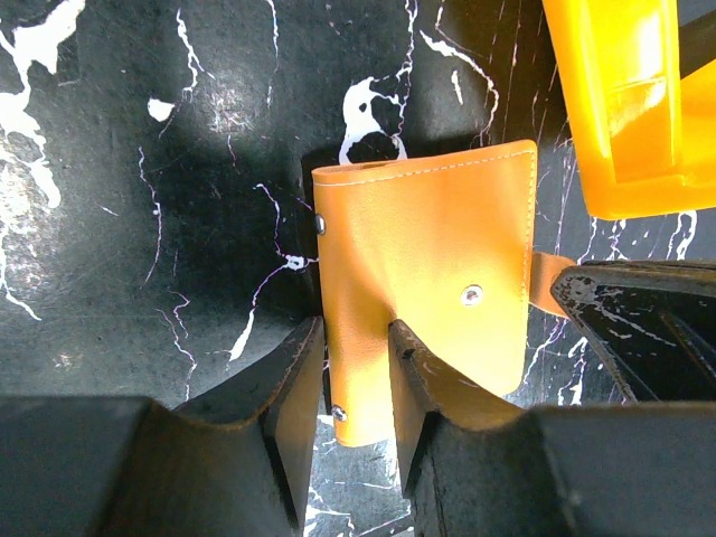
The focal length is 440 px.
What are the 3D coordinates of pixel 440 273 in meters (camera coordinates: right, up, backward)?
(0.027, 0.000, -0.147)

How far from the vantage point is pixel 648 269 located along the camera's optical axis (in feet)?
0.389

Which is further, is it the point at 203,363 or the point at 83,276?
the point at 203,363

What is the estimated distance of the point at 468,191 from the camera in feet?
0.456

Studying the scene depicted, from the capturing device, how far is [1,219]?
104 millimetres

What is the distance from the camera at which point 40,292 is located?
0.373 ft

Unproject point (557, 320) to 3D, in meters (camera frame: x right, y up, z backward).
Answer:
(0.096, -0.023, -0.212)

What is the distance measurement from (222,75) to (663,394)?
144 mm

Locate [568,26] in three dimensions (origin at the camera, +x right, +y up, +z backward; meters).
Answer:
(0.056, 0.066, -0.115)

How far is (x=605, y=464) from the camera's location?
0.102 feet

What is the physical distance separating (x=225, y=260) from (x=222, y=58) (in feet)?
0.181

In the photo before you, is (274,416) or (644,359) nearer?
(274,416)

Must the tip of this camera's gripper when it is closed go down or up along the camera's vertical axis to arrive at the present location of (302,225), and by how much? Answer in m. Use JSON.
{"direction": "up", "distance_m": 0.034}

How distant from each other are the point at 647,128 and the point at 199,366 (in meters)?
0.156

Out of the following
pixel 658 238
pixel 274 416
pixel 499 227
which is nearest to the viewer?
pixel 274 416

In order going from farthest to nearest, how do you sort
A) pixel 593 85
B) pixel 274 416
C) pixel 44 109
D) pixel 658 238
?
1. pixel 658 238
2. pixel 593 85
3. pixel 44 109
4. pixel 274 416

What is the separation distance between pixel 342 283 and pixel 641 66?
104 mm

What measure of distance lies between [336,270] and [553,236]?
106 millimetres

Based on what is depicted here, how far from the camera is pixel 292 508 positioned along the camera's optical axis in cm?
8.4

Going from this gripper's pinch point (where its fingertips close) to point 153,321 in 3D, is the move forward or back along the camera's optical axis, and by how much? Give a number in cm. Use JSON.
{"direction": "back", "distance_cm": 2.0}

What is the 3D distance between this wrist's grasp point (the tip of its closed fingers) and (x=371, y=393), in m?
0.026

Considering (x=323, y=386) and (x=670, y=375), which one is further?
(x=323, y=386)

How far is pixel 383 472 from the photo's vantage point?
199mm

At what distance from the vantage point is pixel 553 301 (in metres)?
0.156

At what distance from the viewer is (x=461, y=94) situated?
0.471 ft

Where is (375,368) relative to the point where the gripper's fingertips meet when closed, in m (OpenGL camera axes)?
(0.007, -0.014, -0.003)

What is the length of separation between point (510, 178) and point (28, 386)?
158mm
